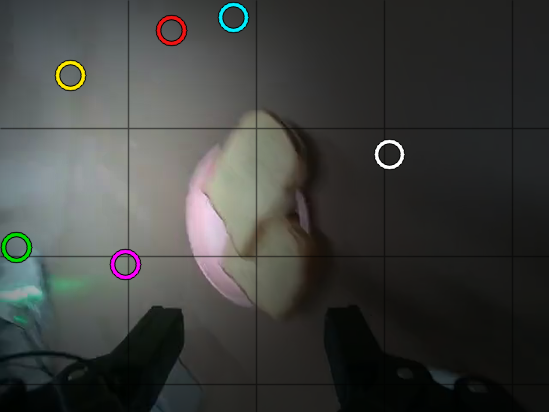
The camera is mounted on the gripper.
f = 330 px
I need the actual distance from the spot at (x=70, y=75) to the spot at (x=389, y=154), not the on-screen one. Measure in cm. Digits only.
80.9
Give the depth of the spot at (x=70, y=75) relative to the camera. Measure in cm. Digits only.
78.6
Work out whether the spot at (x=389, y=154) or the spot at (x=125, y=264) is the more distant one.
spot at (x=125, y=264)
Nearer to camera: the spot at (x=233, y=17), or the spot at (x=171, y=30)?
spot at (x=233, y=17)
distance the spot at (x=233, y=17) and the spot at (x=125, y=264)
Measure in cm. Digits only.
49.0
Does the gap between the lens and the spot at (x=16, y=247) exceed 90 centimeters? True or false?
true
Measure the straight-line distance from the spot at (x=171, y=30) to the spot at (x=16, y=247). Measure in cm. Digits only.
108.5
